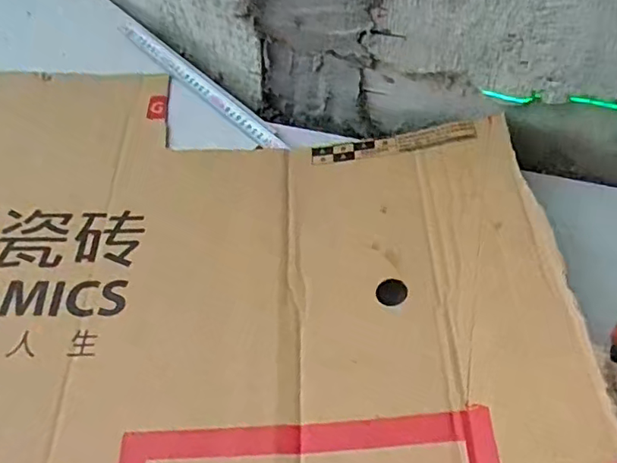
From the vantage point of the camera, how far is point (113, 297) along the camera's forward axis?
0.552m

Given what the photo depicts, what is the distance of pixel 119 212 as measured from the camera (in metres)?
0.606

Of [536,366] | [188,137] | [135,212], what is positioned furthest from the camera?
[188,137]

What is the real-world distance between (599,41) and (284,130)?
0.355 metres

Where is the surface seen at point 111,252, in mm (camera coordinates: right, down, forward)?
(-202, 21, 569)

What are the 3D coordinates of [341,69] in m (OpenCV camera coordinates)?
(0.038, -0.185, 0.634)

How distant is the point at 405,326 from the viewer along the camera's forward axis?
494 millimetres

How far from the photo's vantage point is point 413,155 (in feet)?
2.019

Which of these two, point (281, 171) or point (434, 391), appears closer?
point (434, 391)

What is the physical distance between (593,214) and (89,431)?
55.8 centimetres

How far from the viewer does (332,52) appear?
0.616 m

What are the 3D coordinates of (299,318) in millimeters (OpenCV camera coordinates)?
(-8, 81, 518)

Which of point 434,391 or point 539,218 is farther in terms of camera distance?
point 539,218

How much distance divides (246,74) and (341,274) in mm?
299

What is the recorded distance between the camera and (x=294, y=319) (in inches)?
20.45

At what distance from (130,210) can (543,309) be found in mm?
427

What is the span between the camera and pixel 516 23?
0.511 m

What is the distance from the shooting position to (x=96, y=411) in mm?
488

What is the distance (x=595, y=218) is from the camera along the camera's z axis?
617 mm

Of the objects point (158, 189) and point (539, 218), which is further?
point (158, 189)

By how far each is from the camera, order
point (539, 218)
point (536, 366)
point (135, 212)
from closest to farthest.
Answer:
point (536, 366)
point (539, 218)
point (135, 212)

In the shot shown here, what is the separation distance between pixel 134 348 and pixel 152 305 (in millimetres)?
46

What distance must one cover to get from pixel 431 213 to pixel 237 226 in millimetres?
205
